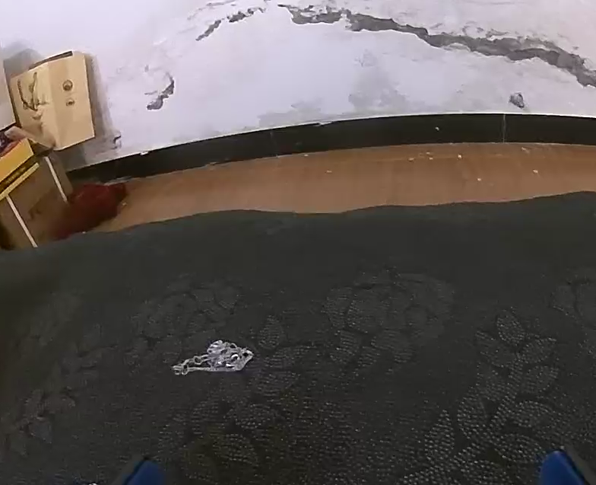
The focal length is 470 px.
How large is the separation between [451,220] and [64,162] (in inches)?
72.82

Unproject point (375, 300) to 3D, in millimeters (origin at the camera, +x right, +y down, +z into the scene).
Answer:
(56, 41, 332)

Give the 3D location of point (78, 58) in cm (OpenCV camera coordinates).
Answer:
(-79.9, -69.3, 147.5)

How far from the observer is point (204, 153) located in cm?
171.1

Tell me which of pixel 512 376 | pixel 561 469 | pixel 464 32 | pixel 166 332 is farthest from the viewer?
pixel 464 32

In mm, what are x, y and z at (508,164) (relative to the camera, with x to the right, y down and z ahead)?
(650, -268, 1362)

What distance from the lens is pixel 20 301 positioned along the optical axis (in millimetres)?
445

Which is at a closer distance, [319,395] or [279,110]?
[319,395]

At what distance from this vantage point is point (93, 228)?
61.36 inches

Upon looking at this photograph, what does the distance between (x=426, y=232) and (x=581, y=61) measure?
133.0cm

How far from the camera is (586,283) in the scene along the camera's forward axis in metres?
0.30

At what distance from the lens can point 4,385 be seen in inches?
13.55

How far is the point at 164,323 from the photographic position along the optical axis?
0.36 meters

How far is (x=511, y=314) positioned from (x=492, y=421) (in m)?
0.09

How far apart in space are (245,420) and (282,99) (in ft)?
4.65

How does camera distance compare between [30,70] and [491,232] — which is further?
[30,70]

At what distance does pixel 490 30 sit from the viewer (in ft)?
4.22

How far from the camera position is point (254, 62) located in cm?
148.8

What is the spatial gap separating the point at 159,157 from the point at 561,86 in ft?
4.80

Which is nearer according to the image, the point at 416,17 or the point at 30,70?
the point at 416,17

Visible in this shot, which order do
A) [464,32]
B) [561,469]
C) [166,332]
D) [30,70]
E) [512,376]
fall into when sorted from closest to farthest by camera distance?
[561,469]
[512,376]
[166,332]
[464,32]
[30,70]

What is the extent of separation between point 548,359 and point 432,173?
117.8 centimetres

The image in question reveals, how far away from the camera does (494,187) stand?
1.26 meters
